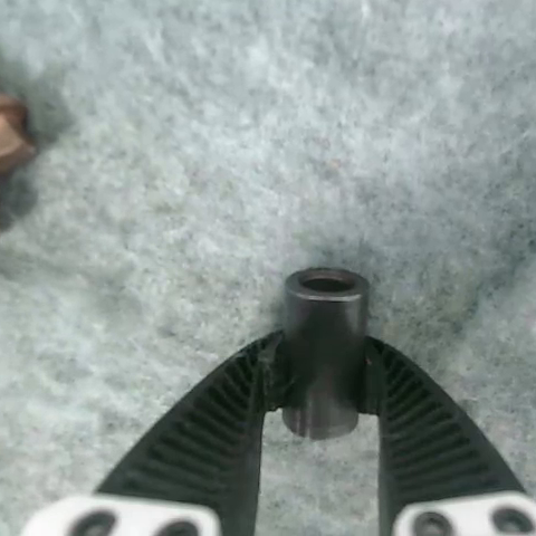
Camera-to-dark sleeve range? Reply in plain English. The camera is 10cm from the dark sleeve.
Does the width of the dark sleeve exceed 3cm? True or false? False.
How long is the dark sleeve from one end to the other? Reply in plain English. That's around 4cm.
